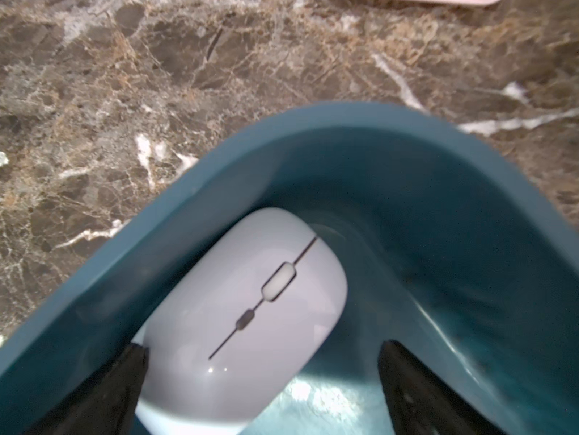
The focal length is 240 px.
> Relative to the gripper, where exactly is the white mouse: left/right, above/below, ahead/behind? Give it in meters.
0.005 m to the left, 0.014 m up and 0.006 m forward
